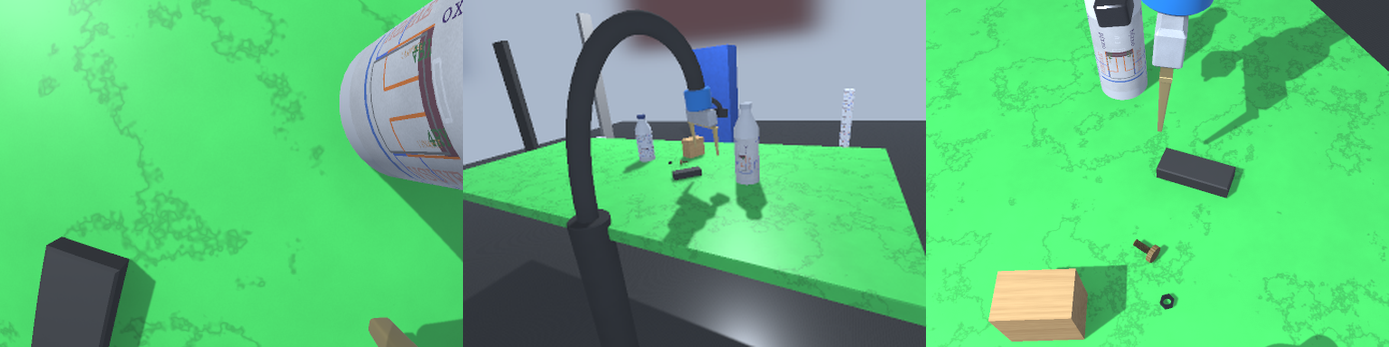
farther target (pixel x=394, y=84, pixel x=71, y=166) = Pixel x=71, y=166.
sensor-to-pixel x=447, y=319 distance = 0.175 meters.
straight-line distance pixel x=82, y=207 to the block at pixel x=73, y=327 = 0.053 meters.
